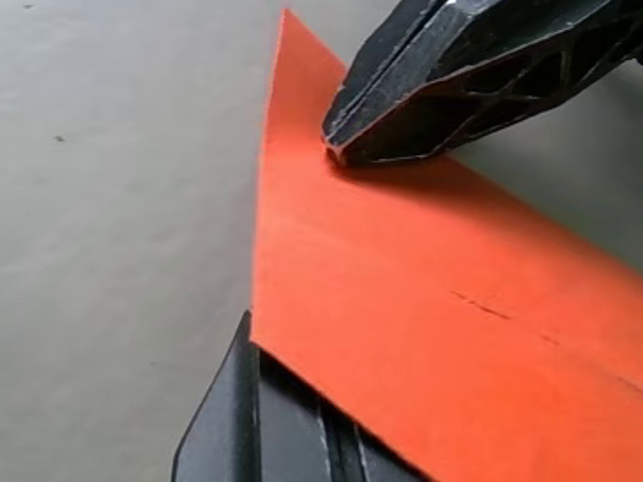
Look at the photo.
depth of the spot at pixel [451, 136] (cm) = 12
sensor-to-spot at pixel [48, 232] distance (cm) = 11
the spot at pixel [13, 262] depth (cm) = 10
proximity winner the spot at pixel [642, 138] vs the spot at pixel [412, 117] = spot at pixel [412, 117]
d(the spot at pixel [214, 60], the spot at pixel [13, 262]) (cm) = 6
